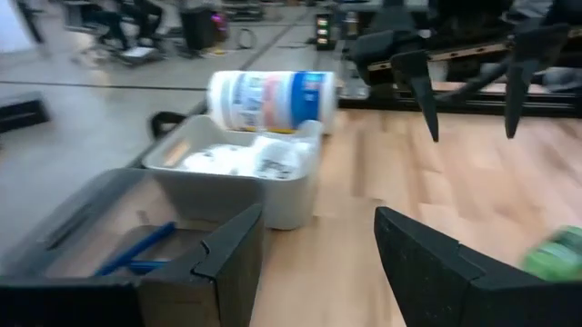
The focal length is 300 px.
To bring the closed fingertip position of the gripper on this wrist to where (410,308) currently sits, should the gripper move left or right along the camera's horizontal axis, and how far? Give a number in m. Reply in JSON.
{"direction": "right", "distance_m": 0.023}

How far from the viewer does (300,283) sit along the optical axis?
284 millimetres

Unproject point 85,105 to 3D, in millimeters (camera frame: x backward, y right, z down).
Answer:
(-2914, -2085, -609)

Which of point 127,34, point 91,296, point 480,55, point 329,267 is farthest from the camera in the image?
point 127,34

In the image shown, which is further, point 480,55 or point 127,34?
point 127,34

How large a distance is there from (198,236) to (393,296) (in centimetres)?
21.7

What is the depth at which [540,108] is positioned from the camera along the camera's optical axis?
542 mm

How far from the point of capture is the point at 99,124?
8.355 feet

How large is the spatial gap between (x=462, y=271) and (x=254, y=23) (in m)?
5.651

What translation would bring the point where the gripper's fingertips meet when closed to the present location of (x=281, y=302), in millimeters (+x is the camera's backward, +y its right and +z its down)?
(-159, -21, 106)

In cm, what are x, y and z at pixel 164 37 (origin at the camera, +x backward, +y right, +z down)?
(-391.5, -173.4, -173.0)

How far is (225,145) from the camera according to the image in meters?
0.375

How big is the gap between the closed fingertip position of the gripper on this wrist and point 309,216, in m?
0.251

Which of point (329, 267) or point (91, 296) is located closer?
point (91, 296)

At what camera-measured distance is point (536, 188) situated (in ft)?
1.257

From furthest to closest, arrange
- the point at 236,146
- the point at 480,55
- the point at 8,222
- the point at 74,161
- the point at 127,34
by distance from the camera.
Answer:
the point at 127,34 → the point at 74,161 → the point at 8,222 → the point at 236,146 → the point at 480,55

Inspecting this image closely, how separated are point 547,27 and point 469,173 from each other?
0.808ft

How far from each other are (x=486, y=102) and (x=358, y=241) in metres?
0.430

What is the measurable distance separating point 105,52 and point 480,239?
454.5 centimetres

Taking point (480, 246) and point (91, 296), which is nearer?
point (91, 296)

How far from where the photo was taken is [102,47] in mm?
3656

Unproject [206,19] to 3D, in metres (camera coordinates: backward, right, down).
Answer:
(-3.815, -1.131, -1.922)

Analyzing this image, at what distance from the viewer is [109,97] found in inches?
120.58

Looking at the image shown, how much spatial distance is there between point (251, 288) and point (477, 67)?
0.302 metres

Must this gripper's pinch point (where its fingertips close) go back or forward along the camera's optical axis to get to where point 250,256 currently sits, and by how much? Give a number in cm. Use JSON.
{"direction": "back", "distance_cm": 2.5}

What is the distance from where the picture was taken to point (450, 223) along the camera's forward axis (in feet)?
1.112

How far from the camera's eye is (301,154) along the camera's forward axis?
342 mm
